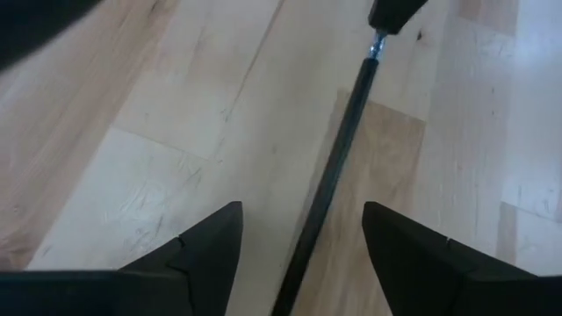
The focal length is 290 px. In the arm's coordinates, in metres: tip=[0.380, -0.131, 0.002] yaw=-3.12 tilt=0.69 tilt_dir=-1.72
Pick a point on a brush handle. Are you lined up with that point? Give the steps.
Brush handle: pixel (337, 167)
Going straight down, the gripper lands at: (303, 214)
Error right in the image ≈ 0.015 m
Error up in the image ≈ 0.021 m
Image right, in the arm's axes = (cos(yaw), sin(yaw)) = (cos(-3.12), sin(-3.12)) = (-1.000, -0.022)
Image up, in the arm's axes = (-sin(yaw), cos(yaw)) = (0.022, -1.000)
Move = error right × image right + error up × image up = 0.015 × (-1.000, -0.022) + 0.021 × (0.022, -1.000) = (-0.015, -0.021) m
Goal = tip + move = (0.380, -0.131) + (-0.015, -0.021) = (0.365, -0.152) m
Distance to move = √((-0.015)² + (-0.021)²) = 0.026 m
Lined up (within 0.02 m)? 0.026 ≥ 0.02, so no
